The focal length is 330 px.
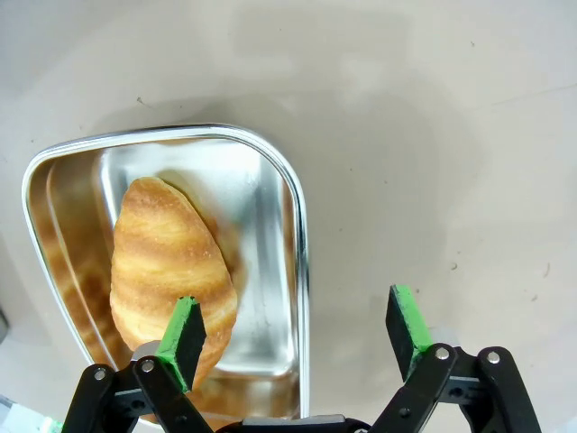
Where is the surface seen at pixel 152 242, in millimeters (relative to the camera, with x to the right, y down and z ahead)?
(-61, 9, 139)

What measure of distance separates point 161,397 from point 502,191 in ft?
0.596

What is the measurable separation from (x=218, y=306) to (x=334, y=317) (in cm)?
7.5

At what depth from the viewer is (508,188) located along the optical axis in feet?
0.496

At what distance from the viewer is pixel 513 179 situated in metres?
0.149

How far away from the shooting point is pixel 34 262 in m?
0.197

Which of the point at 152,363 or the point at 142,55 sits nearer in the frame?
the point at 152,363

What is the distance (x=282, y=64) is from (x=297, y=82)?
0.035ft

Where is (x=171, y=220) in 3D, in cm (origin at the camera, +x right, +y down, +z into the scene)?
(-5.3, -0.1, 14.3)

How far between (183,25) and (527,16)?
173mm

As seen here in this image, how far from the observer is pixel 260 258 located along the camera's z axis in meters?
0.178

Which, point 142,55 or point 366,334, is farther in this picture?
point 366,334

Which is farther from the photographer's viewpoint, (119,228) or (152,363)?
(119,228)

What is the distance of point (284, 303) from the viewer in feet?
0.621

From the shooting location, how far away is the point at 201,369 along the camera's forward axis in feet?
0.563

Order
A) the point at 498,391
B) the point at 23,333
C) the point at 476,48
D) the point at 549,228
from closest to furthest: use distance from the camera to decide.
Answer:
the point at 498,391, the point at 476,48, the point at 549,228, the point at 23,333

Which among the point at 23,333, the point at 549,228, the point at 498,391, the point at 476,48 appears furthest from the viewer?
the point at 23,333

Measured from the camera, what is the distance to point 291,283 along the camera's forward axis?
18.1 centimetres

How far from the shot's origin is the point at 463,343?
20.0cm

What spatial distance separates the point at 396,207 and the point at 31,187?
17.3 centimetres

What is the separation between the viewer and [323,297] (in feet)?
0.615

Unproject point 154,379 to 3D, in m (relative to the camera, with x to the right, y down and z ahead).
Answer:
(-0.039, 0.046, 0.083)

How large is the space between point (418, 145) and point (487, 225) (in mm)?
64
